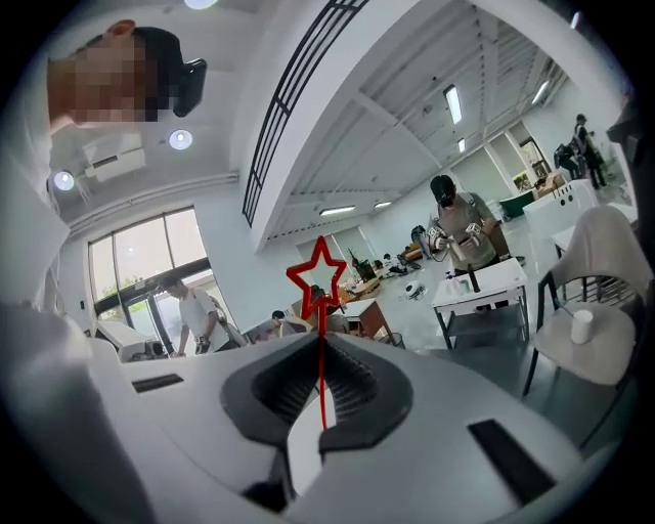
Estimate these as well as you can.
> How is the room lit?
Brightly, by daylight and ceiling lights
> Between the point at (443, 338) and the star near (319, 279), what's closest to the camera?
point at (443, 338)
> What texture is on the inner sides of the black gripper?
Ridged, with rows of thin ribs
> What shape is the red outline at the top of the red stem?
A five-pointed star
